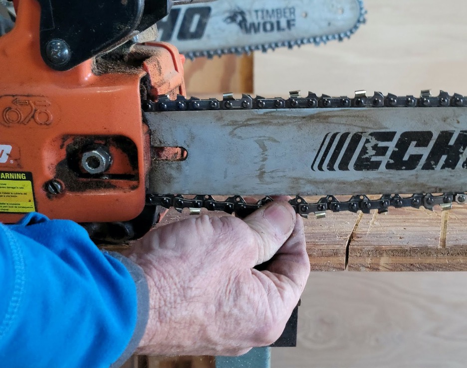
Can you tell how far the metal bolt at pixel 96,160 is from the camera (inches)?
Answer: 15.8
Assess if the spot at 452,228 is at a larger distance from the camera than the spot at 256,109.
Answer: yes
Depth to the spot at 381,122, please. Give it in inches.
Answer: 16.0
